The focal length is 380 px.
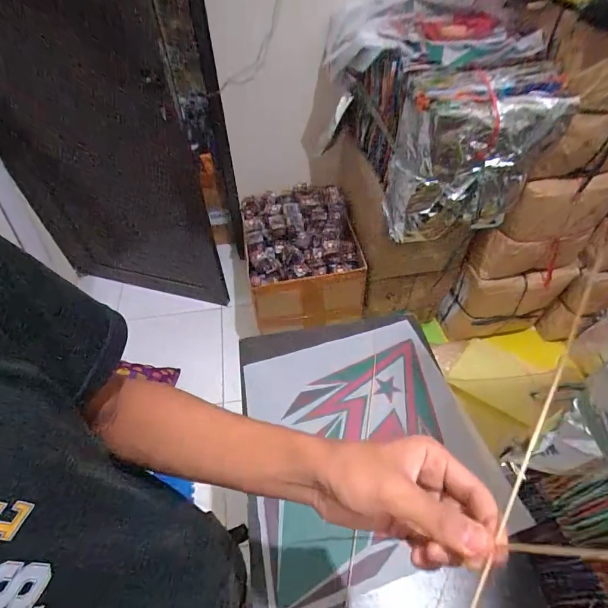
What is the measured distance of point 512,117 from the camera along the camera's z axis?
2.842 feet

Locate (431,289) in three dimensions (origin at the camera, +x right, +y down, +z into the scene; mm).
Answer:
(523, -58, 1545)

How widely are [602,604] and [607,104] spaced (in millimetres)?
1092

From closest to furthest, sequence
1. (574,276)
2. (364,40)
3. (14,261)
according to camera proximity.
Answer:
(14,261), (364,40), (574,276)

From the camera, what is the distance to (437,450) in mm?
281

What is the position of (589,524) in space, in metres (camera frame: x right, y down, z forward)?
(0.424, 0.328, 0.559)

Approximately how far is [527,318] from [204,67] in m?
1.610

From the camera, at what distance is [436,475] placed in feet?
0.904

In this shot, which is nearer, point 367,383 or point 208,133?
point 367,383

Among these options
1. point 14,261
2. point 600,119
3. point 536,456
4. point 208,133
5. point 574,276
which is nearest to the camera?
point 14,261

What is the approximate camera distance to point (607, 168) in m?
1.141

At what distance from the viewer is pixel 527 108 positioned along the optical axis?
2.861 feet

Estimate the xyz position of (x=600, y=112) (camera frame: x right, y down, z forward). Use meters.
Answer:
(0.772, -0.498, 0.979)

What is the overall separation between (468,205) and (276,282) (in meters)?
0.679

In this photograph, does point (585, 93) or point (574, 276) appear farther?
point (574, 276)

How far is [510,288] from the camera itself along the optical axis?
4.768 feet

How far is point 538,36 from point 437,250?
65.2 centimetres

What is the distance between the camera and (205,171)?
1.834 metres

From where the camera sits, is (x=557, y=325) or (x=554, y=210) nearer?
(x=554, y=210)

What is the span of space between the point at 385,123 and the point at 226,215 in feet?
3.620

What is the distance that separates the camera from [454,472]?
0.896 feet

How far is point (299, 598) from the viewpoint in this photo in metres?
0.528

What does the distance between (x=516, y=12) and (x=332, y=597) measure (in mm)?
1356
